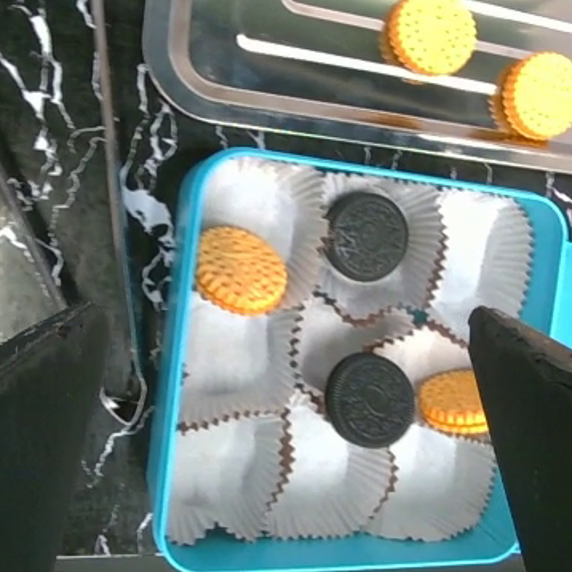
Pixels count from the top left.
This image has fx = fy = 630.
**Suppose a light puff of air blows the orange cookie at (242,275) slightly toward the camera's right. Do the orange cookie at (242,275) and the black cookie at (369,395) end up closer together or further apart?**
Closer together

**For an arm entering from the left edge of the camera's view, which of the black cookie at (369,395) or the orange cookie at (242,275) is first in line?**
The orange cookie

